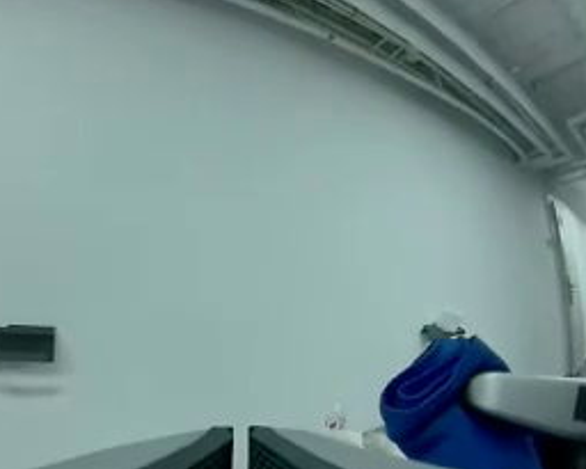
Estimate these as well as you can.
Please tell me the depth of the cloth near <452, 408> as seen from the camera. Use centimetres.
16.9cm

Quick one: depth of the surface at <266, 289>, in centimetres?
119.5cm

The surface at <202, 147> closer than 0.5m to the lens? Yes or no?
No

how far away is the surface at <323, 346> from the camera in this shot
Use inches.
50.5in

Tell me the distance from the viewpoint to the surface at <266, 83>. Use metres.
1.450m

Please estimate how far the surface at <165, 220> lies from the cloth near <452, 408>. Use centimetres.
100.6cm

